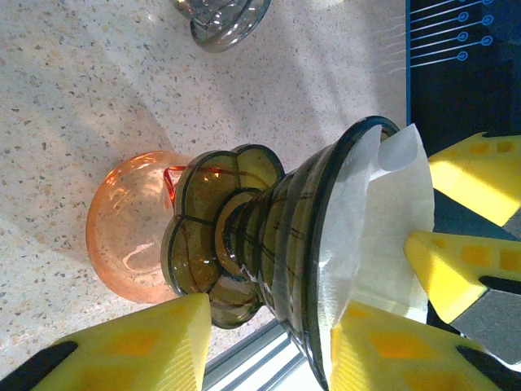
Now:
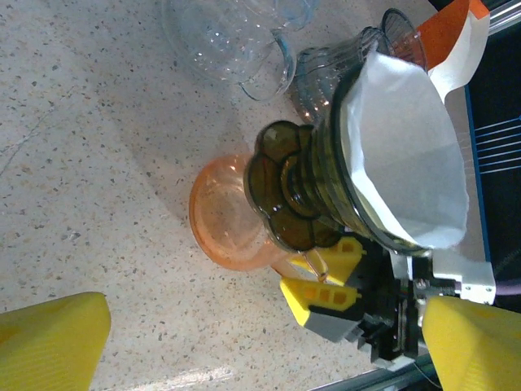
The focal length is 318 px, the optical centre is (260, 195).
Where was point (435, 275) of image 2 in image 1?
hidden
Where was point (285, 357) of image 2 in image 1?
hidden
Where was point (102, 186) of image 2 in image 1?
out of view
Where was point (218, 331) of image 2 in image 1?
hidden
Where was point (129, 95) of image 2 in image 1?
out of view
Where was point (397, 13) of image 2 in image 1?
out of view
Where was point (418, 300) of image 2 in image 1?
hidden
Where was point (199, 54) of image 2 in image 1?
out of view
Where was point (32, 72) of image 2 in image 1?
out of view
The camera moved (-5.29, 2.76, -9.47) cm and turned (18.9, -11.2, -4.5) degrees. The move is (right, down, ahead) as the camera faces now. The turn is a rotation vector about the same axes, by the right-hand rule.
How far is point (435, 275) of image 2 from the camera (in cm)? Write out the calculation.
Same point in image 1: hidden, so can't triangulate
Depth by eye: about 17.5 cm
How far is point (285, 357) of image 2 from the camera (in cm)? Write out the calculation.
Same point in image 1: hidden, so can't triangulate
Depth by eye: about 30.4 cm
